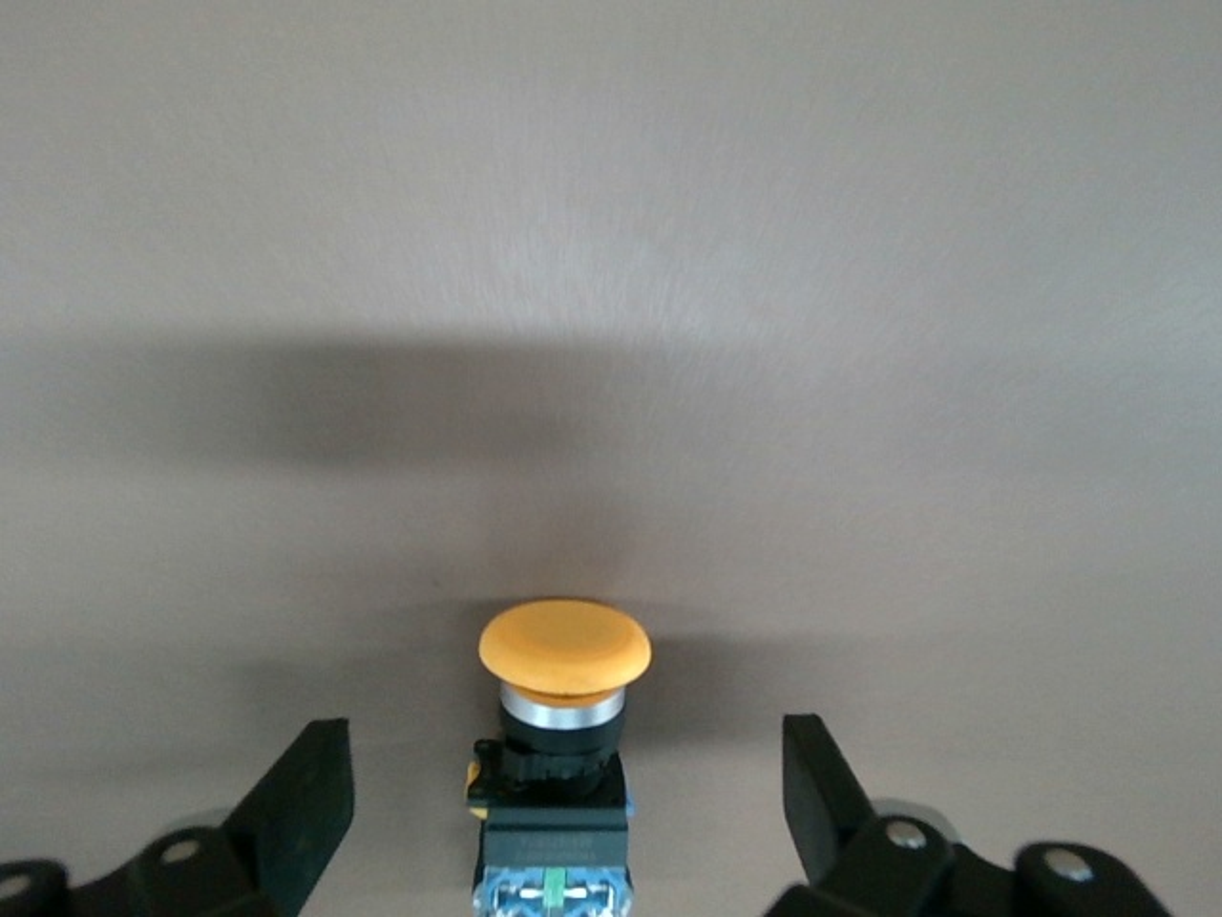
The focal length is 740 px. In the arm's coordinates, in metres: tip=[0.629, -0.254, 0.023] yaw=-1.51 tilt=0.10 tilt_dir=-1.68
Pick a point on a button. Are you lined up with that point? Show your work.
Button: at (558, 734)
Spot straight below the gripper: (567, 730)
Gap right in the picture ≈ -0.002 m
Gap up in the picture ≈ 0.002 m
Picture right, in the arm's axes = (cos(yaw), sin(yaw)) = (cos(-1.51), sin(-1.51)) = (0.061, -0.998)
Picture up, in the arm's axes = (-sin(yaw), cos(yaw)) = (0.998, 0.061)
Move = gap right × picture right + gap up × picture up = -0.002 × (0.061, -0.998) + 0.002 × (0.998, 0.061) = (0.002, 0.002) m
Goal = tip + move = (0.629, -0.254) + (0.002, 0.002) = (0.631, -0.252) m
Length of the move = √(0.002² + 0.002²) = 0.003 m
Lined up (within 0.02 m)? 0.003 < 0.02, so yes
